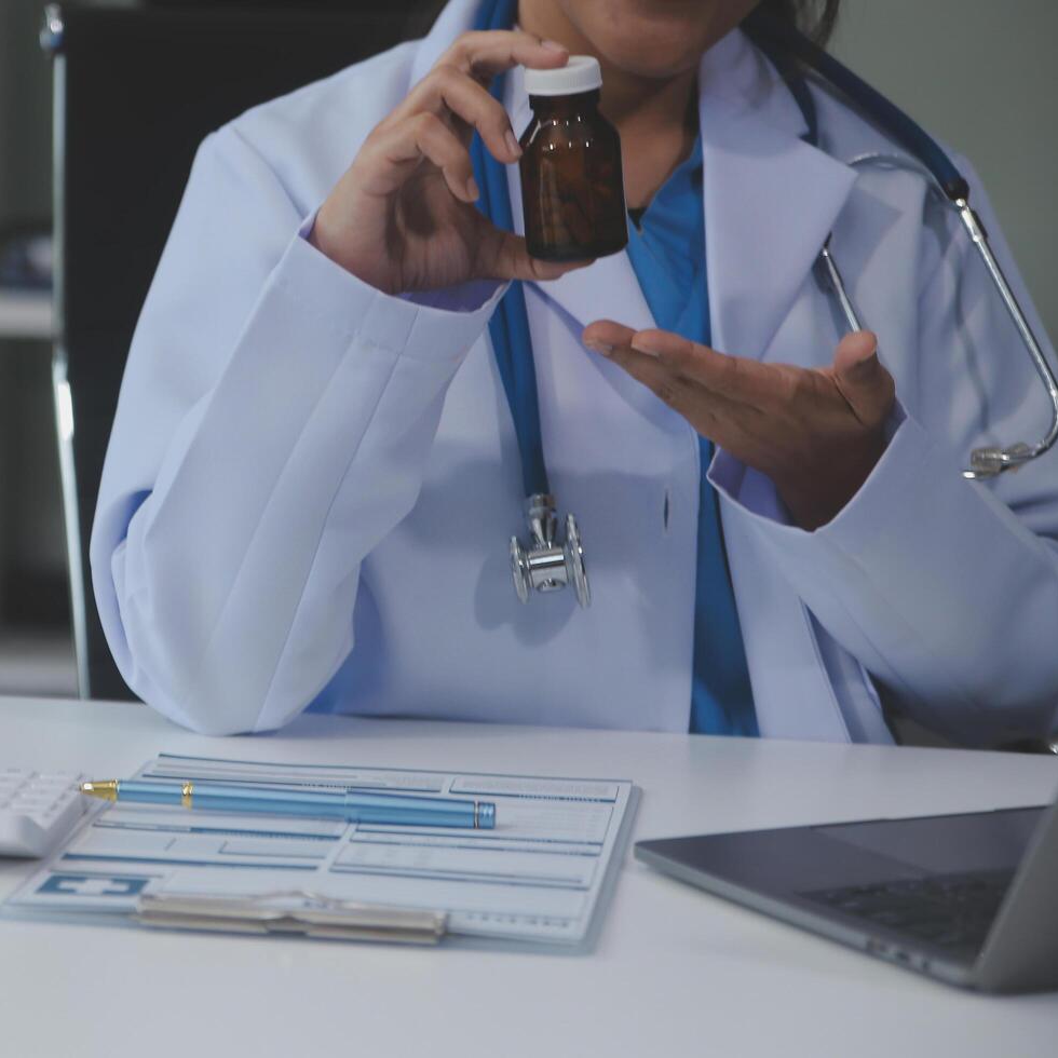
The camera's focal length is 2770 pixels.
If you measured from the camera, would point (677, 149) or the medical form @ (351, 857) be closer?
The medical form @ (351, 857).
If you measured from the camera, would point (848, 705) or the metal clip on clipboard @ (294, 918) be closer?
The metal clip on clipboard @ (294, 918).
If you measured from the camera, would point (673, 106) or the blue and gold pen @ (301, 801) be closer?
The blue and gold pen @ (301, 801).
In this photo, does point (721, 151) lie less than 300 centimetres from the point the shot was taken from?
Yes.
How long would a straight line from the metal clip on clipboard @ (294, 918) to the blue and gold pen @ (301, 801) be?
Around 0.124 metres, point to point.
